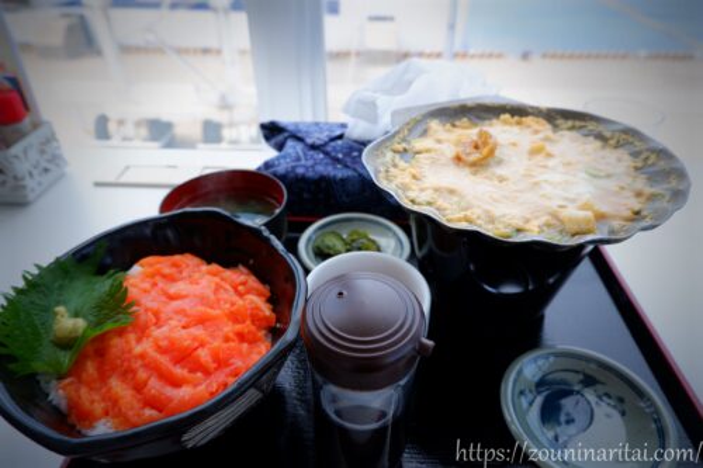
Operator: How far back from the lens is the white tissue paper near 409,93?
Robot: I'd say 0.498 m.
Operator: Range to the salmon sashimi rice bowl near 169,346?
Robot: 0.302 m from the camera.
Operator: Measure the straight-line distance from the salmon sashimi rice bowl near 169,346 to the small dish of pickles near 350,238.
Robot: Straight line: 0.161 m.
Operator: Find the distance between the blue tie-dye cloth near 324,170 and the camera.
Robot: Looks like 0.462 m.
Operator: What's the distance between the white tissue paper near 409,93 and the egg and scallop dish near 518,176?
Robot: It's about 0.151 m.
